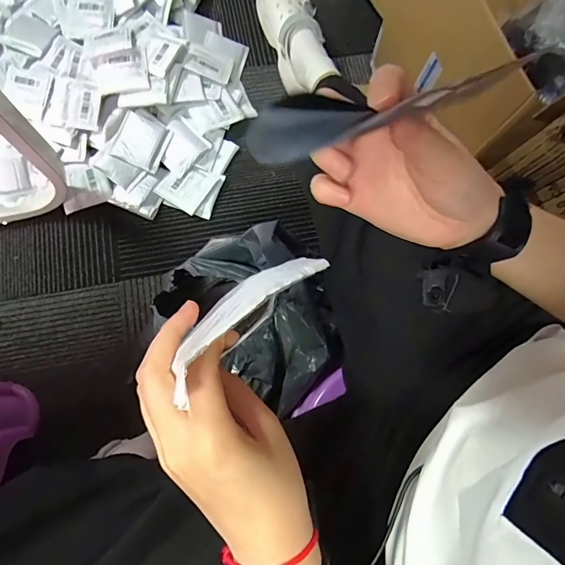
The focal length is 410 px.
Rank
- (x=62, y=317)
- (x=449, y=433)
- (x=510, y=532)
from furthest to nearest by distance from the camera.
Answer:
(x=62, y=317)
(x=449, y=433)
(x=510, y=532)

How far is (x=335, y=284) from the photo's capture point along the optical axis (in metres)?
0.57

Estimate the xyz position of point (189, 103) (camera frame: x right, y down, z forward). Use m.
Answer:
(-0.212, -0.408, 0.933)

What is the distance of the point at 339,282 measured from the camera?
563 millimetres

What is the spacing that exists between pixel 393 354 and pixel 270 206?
0.53 m

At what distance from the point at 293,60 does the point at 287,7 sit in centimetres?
11.7

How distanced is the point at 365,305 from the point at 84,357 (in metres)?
0.63

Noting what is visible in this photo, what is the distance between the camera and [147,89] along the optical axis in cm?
89.7

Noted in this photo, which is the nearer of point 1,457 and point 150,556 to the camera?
point 150,556

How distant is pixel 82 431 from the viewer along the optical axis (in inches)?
30.76

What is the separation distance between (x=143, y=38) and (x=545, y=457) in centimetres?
105.6

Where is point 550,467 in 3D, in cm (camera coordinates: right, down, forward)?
(14.1, 9.7, 21.4)

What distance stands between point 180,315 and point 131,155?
31.07 inches

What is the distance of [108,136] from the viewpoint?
2.986 feet

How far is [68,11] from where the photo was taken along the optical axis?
0.96 m

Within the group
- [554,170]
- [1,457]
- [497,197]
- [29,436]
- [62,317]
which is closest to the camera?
[497,197]

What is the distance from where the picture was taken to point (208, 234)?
0.89 metres

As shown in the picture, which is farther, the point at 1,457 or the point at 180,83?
the point at 180,83

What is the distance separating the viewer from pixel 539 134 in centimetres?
60.8

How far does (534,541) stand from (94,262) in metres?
0.89

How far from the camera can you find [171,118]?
0.94 m

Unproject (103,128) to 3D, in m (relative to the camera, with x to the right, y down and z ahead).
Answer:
(-0.397, -0.341, 0.904)

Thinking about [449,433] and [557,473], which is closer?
[557,473]
